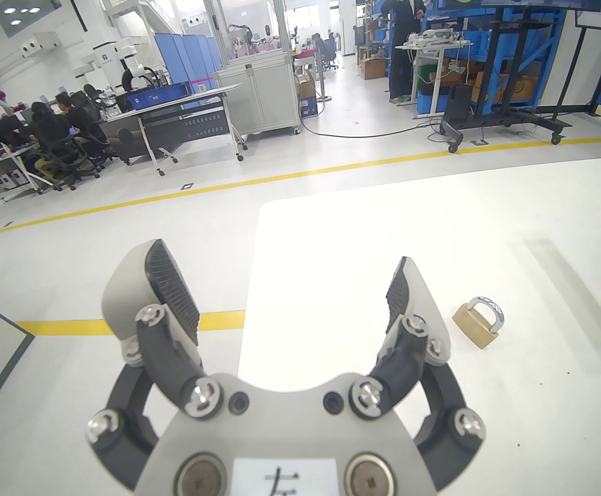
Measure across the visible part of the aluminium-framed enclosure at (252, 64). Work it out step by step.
Physical span ≈ 88.3 cm
Edge pixels: (220, 69), (292, 60)
Span in pixels = sqrt((292 - 220)^2 + (69 - 60)^2) = 73 px
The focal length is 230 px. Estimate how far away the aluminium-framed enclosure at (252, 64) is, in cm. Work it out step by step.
Distance from the camera = focal length * physical span / span in pixels = 230 * 88.3 / 73 = 278.2 cm
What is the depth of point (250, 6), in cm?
238.1
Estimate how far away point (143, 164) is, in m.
3.325
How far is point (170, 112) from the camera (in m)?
2.687
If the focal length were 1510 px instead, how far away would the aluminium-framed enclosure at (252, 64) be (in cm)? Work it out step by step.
Distance from the camera = focal length * physical span / span in pixels = 1510 * 88.3 / 73 = 1826.5 cm
